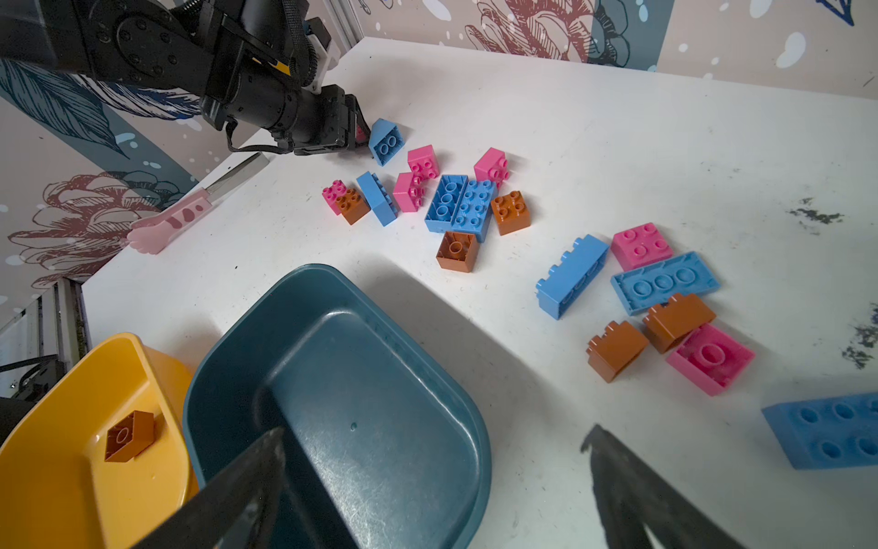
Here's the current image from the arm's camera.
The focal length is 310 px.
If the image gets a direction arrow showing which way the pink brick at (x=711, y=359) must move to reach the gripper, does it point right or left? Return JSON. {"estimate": "left"}
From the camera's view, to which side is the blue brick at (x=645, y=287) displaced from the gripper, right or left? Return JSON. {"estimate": "right"}
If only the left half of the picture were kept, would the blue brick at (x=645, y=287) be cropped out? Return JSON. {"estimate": "yes"}
